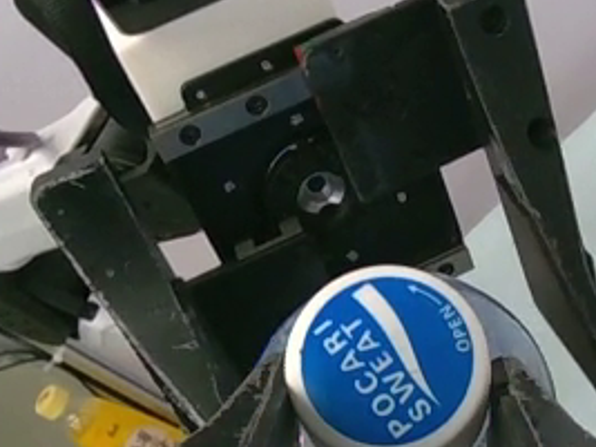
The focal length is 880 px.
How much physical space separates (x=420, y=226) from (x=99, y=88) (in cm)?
12.5

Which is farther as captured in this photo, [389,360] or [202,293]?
[202,293]

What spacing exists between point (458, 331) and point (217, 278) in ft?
0.47

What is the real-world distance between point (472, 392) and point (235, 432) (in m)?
0.03

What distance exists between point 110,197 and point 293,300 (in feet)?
0.22

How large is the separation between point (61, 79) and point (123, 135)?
0.46 metres

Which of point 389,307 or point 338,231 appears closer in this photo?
point 389,307

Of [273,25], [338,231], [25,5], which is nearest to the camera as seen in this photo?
[273,25]

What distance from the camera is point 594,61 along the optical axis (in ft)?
2.92

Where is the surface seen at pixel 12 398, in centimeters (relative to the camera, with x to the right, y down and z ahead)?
(-28.7, 17.9, 91.4)

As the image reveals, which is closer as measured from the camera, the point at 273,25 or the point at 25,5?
the point at 273,25

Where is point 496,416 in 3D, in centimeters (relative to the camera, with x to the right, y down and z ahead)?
(3.0, 2.9, 12.7)

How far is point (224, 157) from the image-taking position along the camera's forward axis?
0.26 metres

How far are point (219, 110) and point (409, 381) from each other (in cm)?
13.8

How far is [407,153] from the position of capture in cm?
25.2

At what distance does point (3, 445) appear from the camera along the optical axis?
3.093 feet

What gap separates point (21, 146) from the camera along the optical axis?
0.48 meters

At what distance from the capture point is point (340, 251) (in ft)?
0.90

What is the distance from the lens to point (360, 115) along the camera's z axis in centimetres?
24.5

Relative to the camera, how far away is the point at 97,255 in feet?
0.74

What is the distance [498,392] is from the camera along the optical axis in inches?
5.00

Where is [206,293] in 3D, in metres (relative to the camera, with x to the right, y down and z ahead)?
(-0.026, 0.021, 0.259)

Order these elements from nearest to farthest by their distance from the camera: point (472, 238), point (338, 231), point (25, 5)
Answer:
point (338, 231), point (25, 5), point (472, 238)
